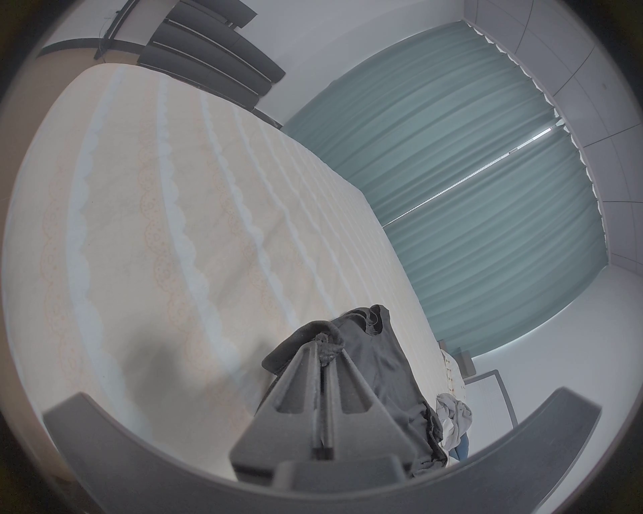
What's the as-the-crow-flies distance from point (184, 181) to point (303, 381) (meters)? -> 0.185 m
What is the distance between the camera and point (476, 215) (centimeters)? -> 113.8 cm
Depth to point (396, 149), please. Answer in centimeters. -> 133.1 cm
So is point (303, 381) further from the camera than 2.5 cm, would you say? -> Yes
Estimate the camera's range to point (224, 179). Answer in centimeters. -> 17.5 cm
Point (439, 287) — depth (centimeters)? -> 137.8 cm
